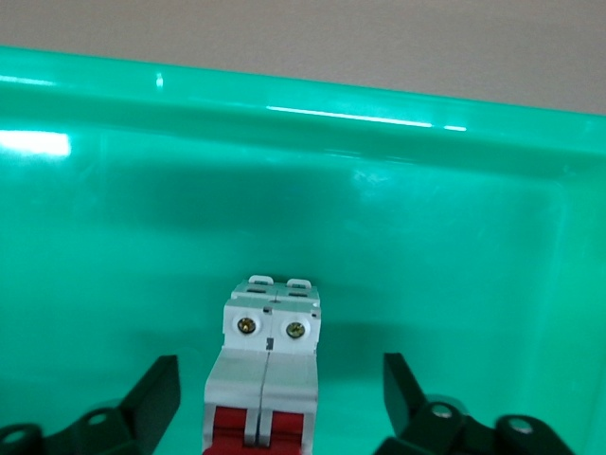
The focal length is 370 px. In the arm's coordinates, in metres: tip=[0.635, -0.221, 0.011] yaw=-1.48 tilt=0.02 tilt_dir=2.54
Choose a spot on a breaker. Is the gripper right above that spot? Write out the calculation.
Breaker: pixel (261, 384)
Spot straight below the gripper: (281, 362)
Gap right in the image ≈ -0.004 m
Gap up in the image ≈ 0.014 m, after correcting for the viewing angle (in raw pixels, the point is below the landing spot)
Image right, in the arm's axes = (cos(yaw), sin(yaw)) = (cos(-1.48), sin(-1.48)) = (0.091, -0.996)
Image up, in the arm's axes = (-sin(yaw), cos(yaw)) = (0.996, 0.091)
Move = gap right · image right + gap up · image up = -0.004 · (0.091, -0.996) + 0.014 · (0.996, 0.091) = (0.014, 0.005) m
Goal = tip + move = (0.635, -0.221) + (0.014, 0.005) = (0.649, -0.216) m
Distance to move = √(0.014² + 0.005²) = 0.015 m
Lined up (within 0.02 m)? 0.015 < 0.02, so yes
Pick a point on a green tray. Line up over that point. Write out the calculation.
Green tray: pixel (442, 220)
Spot straight below the gripper: (281, 362)
Gap right in the image ≈ 0.075 m
Gap up in the image ≈ 0.061 m
Image right, in the arm's axes = (cos(yaw), sin(yaw)) = (cos(-1.48), sin(-1.48)) = (0.091, -0.996)
Image up, in the arm's axes = (-sin(yaw), cos(yaw)) = (0.996, 0.091)
Move = gap right · image right + gap up · image up = 0.075 · (0.091, -0.996) + 0.061 · (0.996, 0.091) = (0.068, -0.069) m
Goal = tip + move = (0.635, -0.221) + (0.068, -0.069) = (0.703, -0.290) m
Distance to move = √(0.068² + (-0.069)²) = 0.097 m
Lined up to begin with (within 0.02 m)? 0.097 ≥ 0.02, so no
